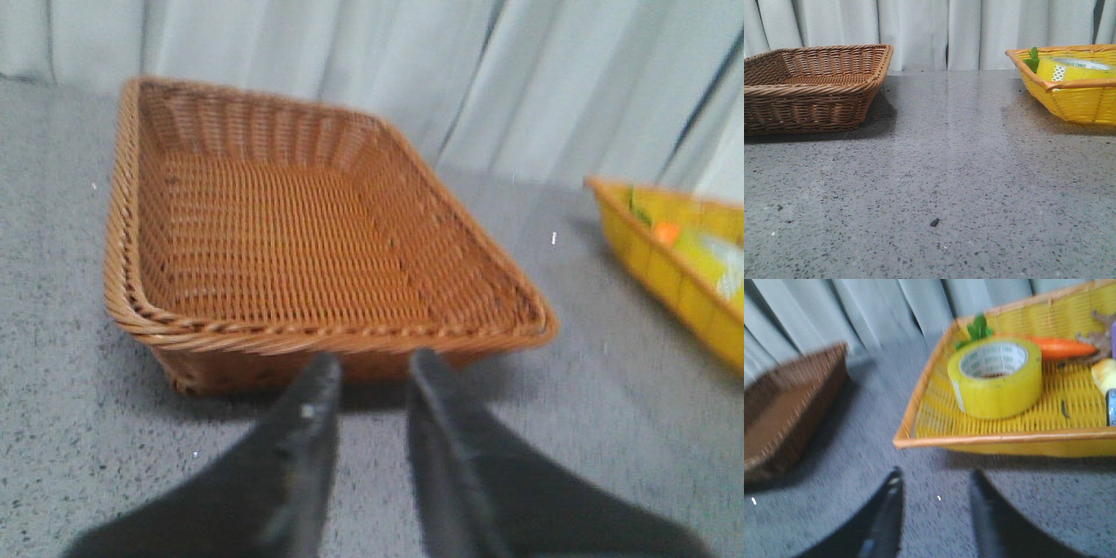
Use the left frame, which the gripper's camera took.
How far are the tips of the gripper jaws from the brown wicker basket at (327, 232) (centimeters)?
34.9 centimeters from the fingertips.
